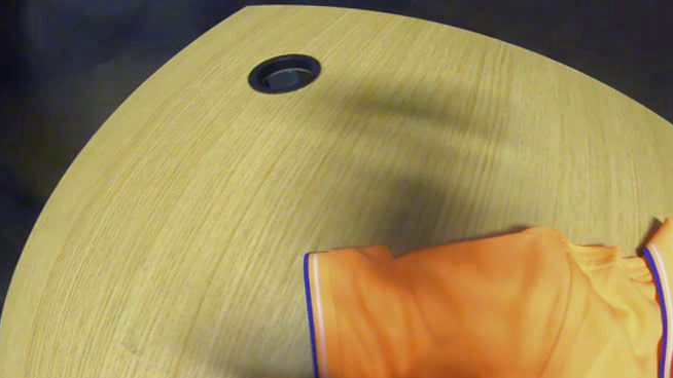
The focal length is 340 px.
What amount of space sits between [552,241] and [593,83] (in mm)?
213

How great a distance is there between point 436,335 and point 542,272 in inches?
2.70

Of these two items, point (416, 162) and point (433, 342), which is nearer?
point (433, 342)

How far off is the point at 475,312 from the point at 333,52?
23.5 centimetres

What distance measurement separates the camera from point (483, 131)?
0.193 meters

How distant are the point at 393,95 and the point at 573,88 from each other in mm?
164

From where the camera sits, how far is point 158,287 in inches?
6.18

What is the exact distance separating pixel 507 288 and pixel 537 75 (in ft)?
0.688

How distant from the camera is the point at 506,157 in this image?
181 mm

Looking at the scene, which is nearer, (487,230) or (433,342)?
(433,342)

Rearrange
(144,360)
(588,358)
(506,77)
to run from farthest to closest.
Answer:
(506,77) > (144,360) > (588,358)

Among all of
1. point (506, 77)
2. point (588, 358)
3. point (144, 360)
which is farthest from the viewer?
point (506, 77)

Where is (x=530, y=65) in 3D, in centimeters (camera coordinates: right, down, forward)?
(16.1, -13.6, 23.6)

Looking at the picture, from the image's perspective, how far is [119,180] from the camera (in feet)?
0.658

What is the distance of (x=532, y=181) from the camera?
171 millimetres

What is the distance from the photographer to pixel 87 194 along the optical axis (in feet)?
0.653

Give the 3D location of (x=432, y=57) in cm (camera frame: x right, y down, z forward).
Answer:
(7.2, -12.5, 24.0)

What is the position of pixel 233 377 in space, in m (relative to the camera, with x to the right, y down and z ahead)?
(-0.053, 0.100, 0.129)

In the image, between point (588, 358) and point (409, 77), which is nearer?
point (588, 358)

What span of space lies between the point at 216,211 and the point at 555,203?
0.195 m

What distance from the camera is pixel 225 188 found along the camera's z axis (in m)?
0.186

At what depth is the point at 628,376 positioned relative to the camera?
0.100 m

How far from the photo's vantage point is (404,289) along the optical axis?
5.63 inches
